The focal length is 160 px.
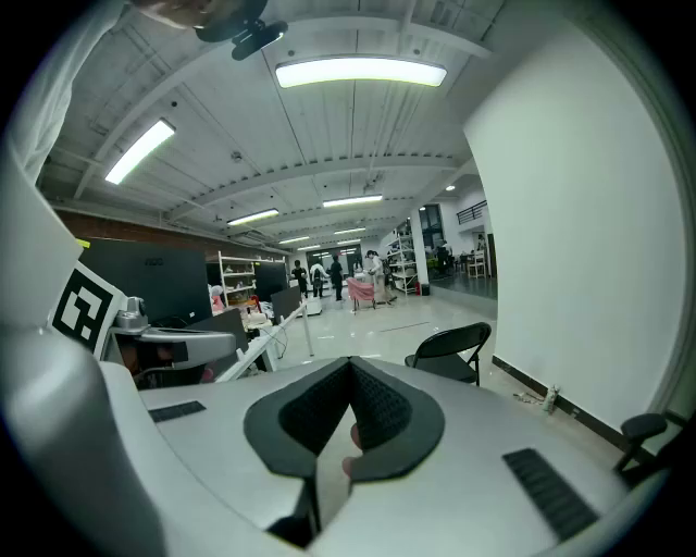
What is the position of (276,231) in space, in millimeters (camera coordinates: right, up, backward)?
(-2256, 1375, -4745)

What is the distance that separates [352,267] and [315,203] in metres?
2.314

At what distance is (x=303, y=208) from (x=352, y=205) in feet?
4.294

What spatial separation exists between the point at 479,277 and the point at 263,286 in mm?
5443

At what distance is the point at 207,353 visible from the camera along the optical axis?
0.132 m

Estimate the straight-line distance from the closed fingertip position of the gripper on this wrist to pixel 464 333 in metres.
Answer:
0.841

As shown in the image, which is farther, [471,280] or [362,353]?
[471,280]

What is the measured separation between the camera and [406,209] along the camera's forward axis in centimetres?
473.7

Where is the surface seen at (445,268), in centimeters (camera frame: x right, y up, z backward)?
(317.9, 25.1, -504.2)

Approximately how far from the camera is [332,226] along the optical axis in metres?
5.014

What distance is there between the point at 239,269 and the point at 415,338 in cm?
466.6

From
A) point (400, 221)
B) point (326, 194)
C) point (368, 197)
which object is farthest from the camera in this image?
point (400, 221)

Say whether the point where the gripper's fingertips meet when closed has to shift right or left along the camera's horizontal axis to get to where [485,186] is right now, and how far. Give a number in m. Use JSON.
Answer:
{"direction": "right", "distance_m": 1.243}

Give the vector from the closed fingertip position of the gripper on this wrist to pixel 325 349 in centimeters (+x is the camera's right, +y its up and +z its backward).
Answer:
(-35.4, -105.3, -221.5)

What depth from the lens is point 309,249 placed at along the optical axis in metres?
5.215

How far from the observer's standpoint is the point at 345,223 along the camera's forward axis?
5028mm

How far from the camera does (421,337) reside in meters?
2.210

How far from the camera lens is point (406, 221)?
4.934 metres

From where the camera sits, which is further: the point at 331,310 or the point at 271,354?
the point at 331,310

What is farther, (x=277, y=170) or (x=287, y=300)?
(x=277, y=170)

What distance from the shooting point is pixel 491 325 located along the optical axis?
196.7 centimetres

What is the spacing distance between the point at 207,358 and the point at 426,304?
4.196m

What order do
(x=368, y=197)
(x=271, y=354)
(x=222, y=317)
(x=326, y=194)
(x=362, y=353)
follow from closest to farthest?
1. (x=222, y=317)
2. (x=271, y=354)
3. (x=362, y=353)
4. (x=368, y=197)
5. (x=326, y=194)

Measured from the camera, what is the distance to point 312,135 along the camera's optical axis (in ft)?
5.631

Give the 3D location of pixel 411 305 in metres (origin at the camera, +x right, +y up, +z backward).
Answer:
(1.546, -0.740, -3.951)

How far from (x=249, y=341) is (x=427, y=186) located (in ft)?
14.649

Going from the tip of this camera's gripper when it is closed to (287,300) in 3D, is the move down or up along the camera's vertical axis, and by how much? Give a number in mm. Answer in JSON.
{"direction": "down", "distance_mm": 190}
